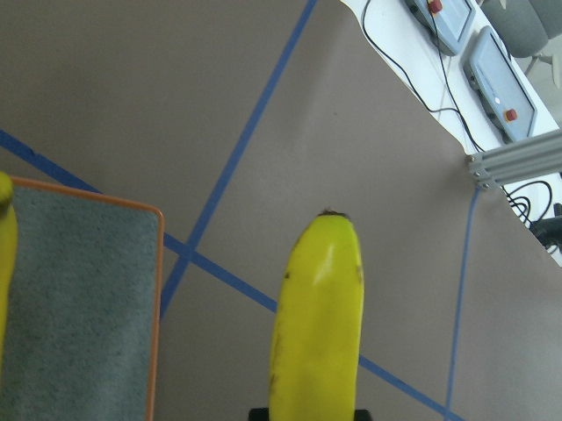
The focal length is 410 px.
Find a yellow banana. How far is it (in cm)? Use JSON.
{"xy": [317, 331], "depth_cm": 14.4}
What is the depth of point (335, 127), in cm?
49.2
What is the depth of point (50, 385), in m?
0.22
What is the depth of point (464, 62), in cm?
100.3
